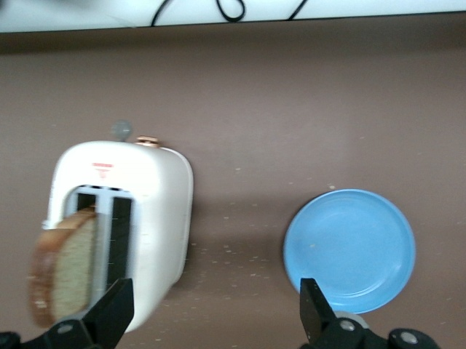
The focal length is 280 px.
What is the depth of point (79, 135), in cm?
47.3
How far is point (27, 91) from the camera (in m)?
0.47
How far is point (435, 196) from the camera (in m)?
0.45
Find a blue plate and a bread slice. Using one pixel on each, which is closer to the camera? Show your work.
Blue plate: at (350, 239), depth ~ 45.2 cm
Bread slice: at (60, 276), depth ~ 26.1 cm
Comparison: 26.1 < 45.2
Closer: bread slice
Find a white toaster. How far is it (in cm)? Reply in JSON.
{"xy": [138, 185], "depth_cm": 30.6}
